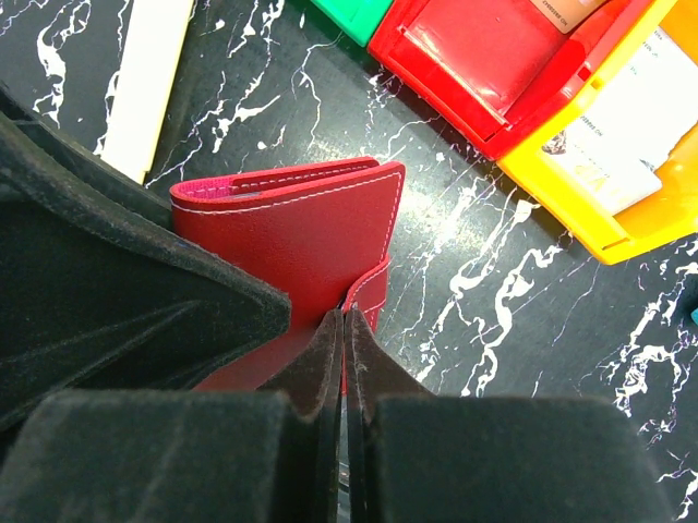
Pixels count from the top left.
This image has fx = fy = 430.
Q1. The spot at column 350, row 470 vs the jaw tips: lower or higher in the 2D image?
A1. Lower

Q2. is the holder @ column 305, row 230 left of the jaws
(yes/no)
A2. Yes

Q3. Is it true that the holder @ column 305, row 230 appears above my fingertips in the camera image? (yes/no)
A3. Yes

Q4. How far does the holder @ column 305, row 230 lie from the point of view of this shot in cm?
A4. 12.3

